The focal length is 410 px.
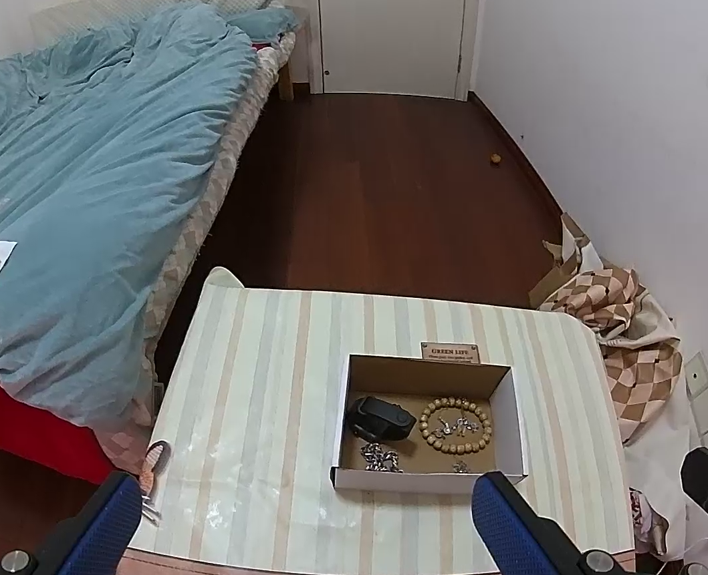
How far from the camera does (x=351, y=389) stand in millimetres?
449

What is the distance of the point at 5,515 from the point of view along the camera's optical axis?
60.9 cm

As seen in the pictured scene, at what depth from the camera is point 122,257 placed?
0.44 meters

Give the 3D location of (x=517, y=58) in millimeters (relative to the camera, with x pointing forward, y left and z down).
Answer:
(1594, -777, -1090)

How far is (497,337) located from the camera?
51.7 centimetres

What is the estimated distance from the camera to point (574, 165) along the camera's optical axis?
1.29 metres

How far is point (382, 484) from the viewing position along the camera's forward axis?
351mm

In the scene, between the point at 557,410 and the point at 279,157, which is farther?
the point at 279,157

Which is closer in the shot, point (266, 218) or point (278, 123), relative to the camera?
point (266, 218)

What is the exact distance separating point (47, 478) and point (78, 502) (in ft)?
0.40

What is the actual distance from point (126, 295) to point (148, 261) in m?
0.07

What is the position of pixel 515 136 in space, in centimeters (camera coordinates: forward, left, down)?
(178.1, -78.0, -74.4)

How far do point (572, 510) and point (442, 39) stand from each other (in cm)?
236.0

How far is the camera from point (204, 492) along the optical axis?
360 millimetres

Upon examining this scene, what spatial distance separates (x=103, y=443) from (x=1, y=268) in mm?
283

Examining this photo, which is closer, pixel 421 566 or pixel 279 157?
pixel 421 566

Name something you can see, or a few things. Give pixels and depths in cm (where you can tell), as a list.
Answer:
- small label card (450,352)
- wooden bead bracelet (456,427)
- white cardboard box (512,419): 37.7 cm
- small silver charm (462,467)
- blue duvet (35,223): 41.0 cm
- striped table (269,383): 45.4 cm

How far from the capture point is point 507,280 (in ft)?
4.07
